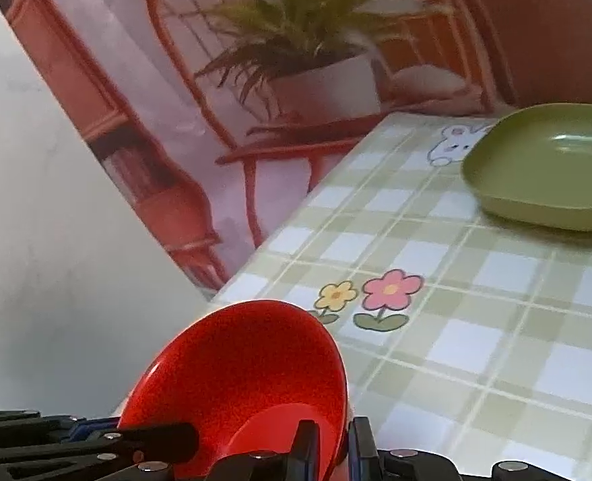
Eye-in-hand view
Input: Pick the nearer of the backdrop near <288, 9> and the spot at pixel <234, 432>. Use a full sentence.
Output: Between the backdrop near <288, 9> and the spot at pixel <234, 432>, the one more in the foreground is the spot at pixel <234, 432>.
Input: What is the depth value of the spot at pixel <145, 173>? Roughly is fine. Use a full sentence.
Output: The z-distance from the camera to the spot at pixel <145, 173> is 86 cm.
Input: Is the spot at pixel <304, 300> farther from the camera than the spot at pixel <97, 356>? Answer yes or no.
Output: No
Input: distance from camera to the spot at pixel <120, 236>? Roughly is fine. Use a full sentence.
Output: As far as I can tell, the spot at pixel <120, 236> is 107 cm from the camera.
Input: Camera distance of the spot at pixel <268, 353>? Roughly is fine. Answer in a sentence.
Output: The camera's distance to the spot at pixel <268, 353> comes out to 19 cm.
Input: What's the camera depth reading for the spot at pixel <161, 188>? Roughly is fine. Use a full sentence.
Output: Relative to the camera, the spot at pixel <161, 188> sits at a depth of 88 cm.
